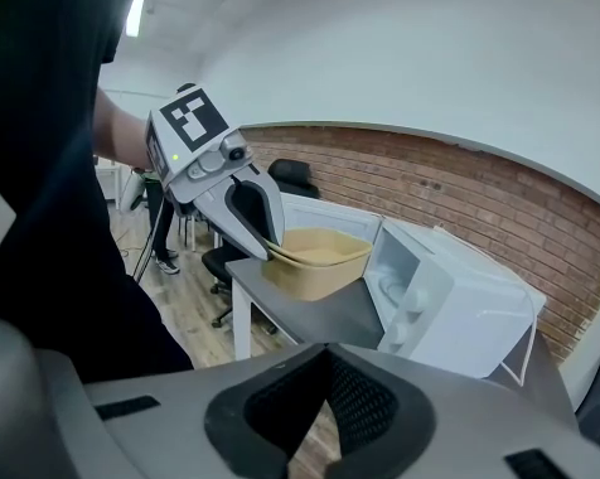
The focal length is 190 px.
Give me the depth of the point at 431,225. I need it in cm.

Estimated at 83.1 centimetres.

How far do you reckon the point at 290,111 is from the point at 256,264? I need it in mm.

About 1231 millimetres.

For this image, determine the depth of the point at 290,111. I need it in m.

1.311 metres.

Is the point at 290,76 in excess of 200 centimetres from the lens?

No

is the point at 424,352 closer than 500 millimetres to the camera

Yes

